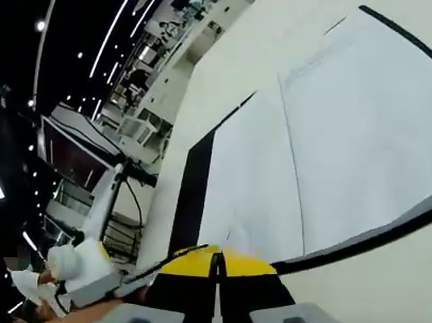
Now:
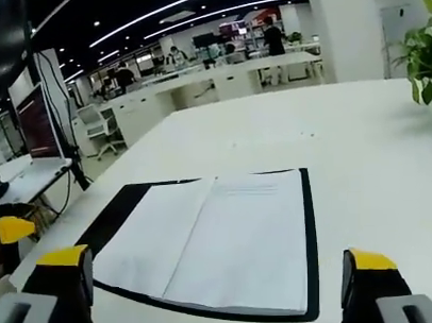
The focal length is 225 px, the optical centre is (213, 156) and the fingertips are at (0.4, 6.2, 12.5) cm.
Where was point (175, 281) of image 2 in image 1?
[308, 220]
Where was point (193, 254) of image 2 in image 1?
[310, 169]
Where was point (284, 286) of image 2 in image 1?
out of view
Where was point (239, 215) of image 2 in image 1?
[334, 83]
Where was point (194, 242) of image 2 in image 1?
[302, 150]
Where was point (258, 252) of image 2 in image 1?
[391, 107]
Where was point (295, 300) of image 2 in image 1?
out of view
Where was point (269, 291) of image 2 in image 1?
out of view
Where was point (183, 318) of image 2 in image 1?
[353, 262]
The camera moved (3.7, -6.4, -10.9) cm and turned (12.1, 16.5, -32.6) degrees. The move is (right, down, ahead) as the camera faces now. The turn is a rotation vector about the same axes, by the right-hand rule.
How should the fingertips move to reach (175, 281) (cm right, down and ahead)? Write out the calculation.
Same point in image 1: (308, 220)
Lens distortion: too large to triangulate
Depth by eye ≈ 28.0 cm
Right of the camera ≈ -5.4 cm
Down from the camera ≈ 17.7 cm
From the fingertips = (right, down, depth) − fingertips = (-5.4, 17.7, 28.0) − (0.4, 6.2, 12.5) = (-5.8, 11.5, 15.5) cm
If I closed now, would that point be between the fingertips? no
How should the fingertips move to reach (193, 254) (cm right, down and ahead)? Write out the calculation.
Same point in image 1: (310, 169)
Lens distortion: too large to triangulate
Depth by eye ≈ 32.0 cm
Right of the camera ≈ -3.1 cm
Down from the camera ≈ 15.1 cm
From the fingertips = (right, down, depth) − fingertips = (-3.1, 15.1, 32.0) − (0.4, 6.2, 12.5) = (-3.5, 8.9, 19.5) cm
If I closed now, would that point be between the fingertips? no
